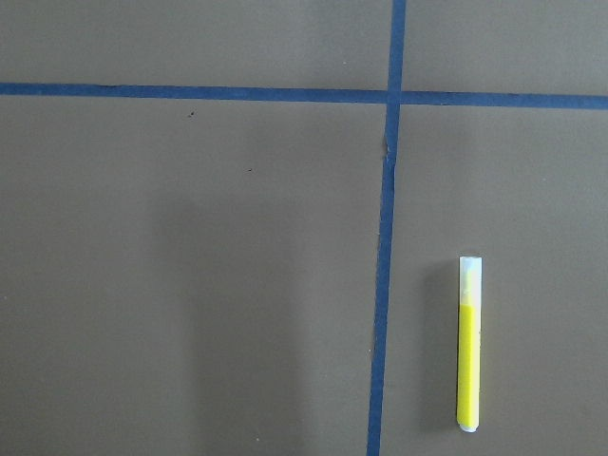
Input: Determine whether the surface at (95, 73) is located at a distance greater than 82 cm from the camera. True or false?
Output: False.
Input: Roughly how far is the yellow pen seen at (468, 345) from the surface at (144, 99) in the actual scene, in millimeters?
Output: ~318 mm.
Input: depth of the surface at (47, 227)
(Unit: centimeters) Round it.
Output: ~36 cm.
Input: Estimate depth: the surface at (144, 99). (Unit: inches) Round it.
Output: ~14 in.
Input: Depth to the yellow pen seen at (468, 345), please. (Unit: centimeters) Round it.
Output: ~33 cm.
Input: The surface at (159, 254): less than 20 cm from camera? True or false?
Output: False.
